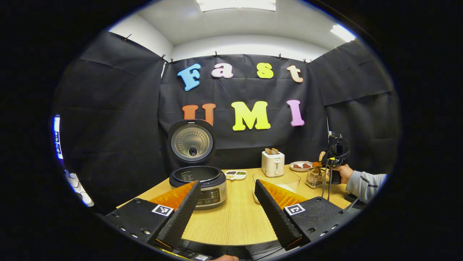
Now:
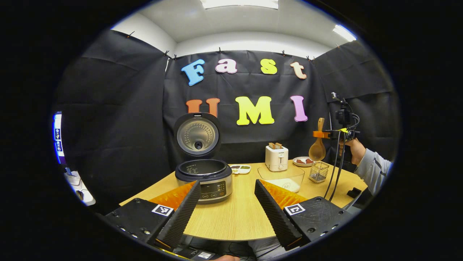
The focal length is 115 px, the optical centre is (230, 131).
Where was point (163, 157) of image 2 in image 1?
[158, 162]
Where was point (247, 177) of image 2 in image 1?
[243, 183]
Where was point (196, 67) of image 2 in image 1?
[192, 71]
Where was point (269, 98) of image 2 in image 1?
[265, 103]
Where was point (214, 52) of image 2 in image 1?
[210, 56]
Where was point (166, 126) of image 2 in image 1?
[162, 131]
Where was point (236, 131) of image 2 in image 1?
[231, 137]
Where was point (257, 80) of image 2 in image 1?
[253, 85]
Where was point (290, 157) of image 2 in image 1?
[286, 162]
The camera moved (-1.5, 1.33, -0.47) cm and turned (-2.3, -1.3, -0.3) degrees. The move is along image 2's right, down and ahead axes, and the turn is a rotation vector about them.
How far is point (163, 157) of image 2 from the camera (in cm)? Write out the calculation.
Match in image 1: (158, 162)
Lens distortion: too large to triangulate
Depth by eye ≈ 95.5 cm
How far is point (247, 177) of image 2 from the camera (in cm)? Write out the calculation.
Match in image 1: (243, 183)
Lens distortion: too large to triangulate
Depth by eye ≈ 62.6 cm
